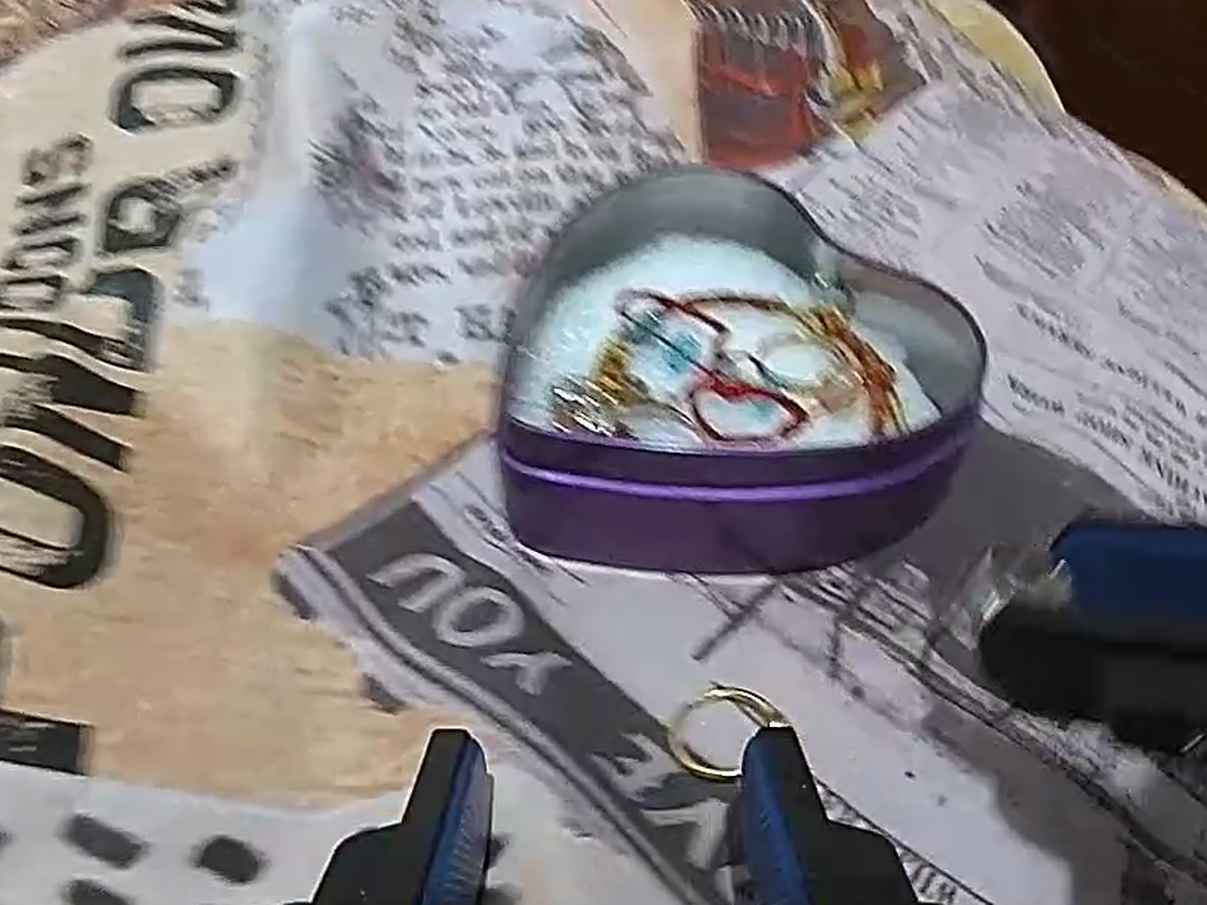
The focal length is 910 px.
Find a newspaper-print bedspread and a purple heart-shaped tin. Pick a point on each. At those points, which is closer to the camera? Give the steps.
Newspaper-print bedspread: at (42, 552), depth: about 12.8 cm
Purple heart-shaped tin: at (595, 499), depth: about 16.6 cm
Depths: 12.8 < 16.6
Closer to the camera: newspaper-print bedspread
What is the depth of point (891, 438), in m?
0.158
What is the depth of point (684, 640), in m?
0.168
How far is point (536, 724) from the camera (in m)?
0.145
